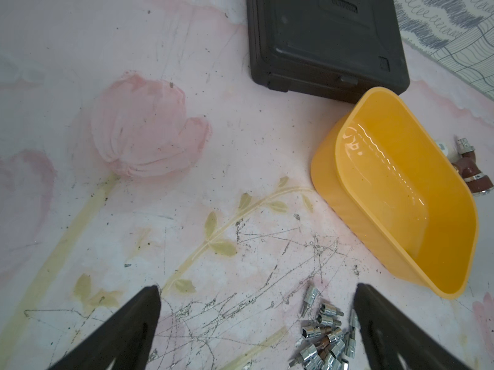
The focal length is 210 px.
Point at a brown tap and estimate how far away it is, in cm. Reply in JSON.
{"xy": [480, 184], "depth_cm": 39.0}
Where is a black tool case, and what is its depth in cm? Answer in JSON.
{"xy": [325, 47], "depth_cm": 24.4}
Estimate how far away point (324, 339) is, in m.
0.24
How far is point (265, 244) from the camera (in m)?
0.24
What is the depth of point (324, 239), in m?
0.27
